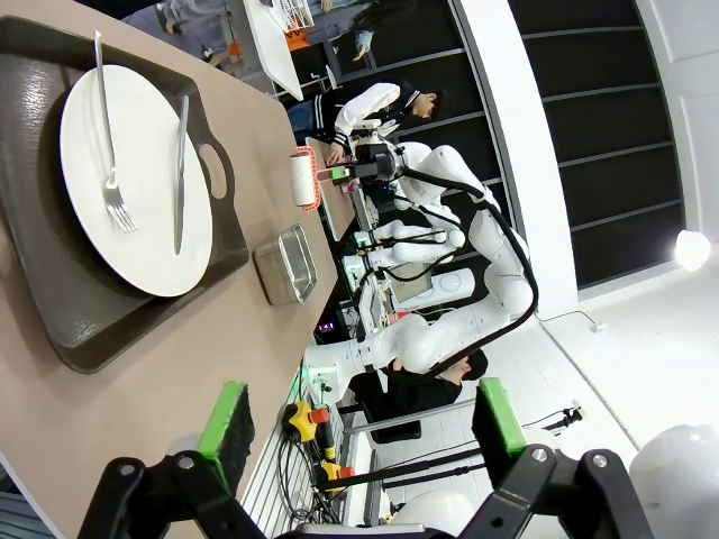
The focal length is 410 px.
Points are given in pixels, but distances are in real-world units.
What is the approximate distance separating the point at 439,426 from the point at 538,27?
14.562ft

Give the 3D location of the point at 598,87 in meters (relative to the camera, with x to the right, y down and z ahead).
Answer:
(2.848, -2.244, 3.904)

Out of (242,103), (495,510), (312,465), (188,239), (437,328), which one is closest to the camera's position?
(495,510)

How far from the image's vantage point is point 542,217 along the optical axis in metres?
4.48

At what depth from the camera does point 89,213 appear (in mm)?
285

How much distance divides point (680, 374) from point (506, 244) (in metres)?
3.06

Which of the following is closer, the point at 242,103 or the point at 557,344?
the point at 242,103

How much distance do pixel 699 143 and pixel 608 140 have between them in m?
1.23

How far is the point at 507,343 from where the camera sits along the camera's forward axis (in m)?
4.47

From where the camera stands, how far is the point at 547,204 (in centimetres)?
442.7

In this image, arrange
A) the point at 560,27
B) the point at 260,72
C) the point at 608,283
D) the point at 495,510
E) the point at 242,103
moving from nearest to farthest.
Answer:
the point at 495,510 < the point at 242,103 < the point at 260,72 < the point at 560,27 < the point at 608,283

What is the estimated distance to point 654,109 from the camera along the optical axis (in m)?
3.87

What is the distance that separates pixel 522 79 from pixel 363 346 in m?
4.17

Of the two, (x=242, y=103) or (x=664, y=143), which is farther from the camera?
(x=664, y=143)

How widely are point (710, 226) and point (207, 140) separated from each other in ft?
18.29

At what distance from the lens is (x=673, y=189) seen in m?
4.14

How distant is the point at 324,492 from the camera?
1.00 m

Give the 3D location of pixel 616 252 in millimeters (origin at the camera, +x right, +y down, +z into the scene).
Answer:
(3285, -304, 4492)

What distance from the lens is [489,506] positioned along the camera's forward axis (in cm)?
8.1

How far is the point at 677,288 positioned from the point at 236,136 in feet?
17.17

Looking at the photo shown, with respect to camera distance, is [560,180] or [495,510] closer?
[495,510]

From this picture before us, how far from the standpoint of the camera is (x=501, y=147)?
14.567 feet

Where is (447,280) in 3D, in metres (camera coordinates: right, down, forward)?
(1.027, 0.048, 4.625)
